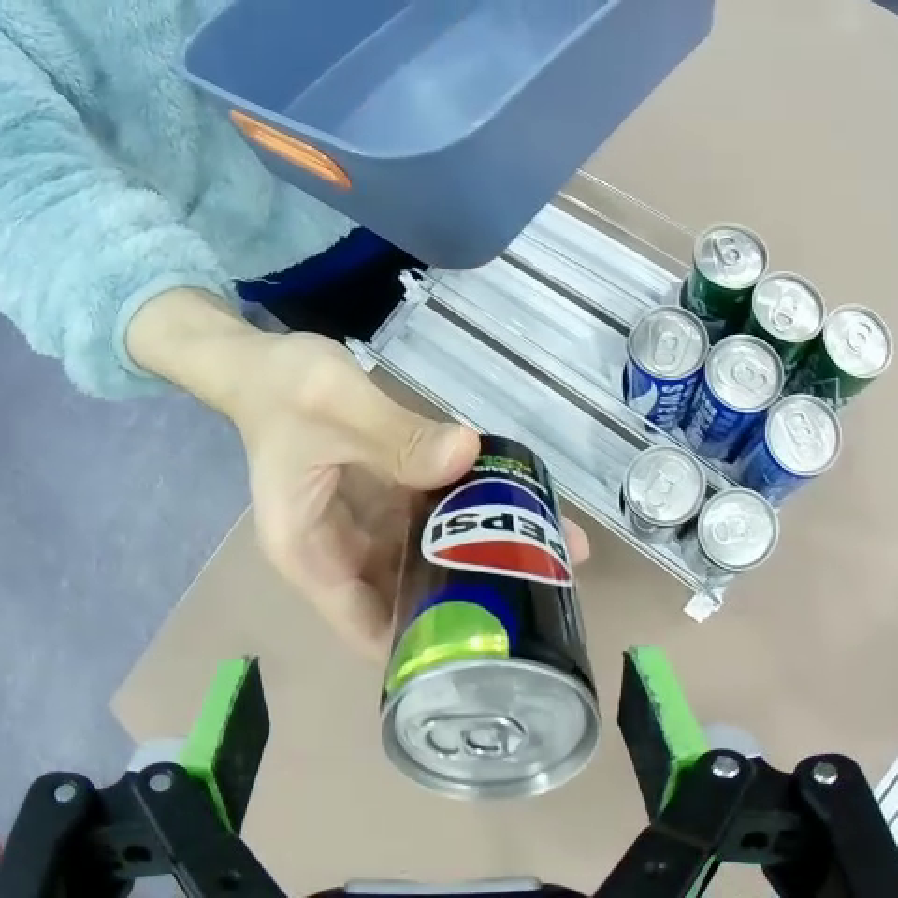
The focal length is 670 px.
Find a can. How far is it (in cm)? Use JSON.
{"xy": [489, 687], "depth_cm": 13.7}
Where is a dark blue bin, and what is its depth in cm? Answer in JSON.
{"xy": [434, 120], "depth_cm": 36.0}
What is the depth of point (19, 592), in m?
1.74
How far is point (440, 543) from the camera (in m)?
0.17
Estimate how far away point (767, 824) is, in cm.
8.7
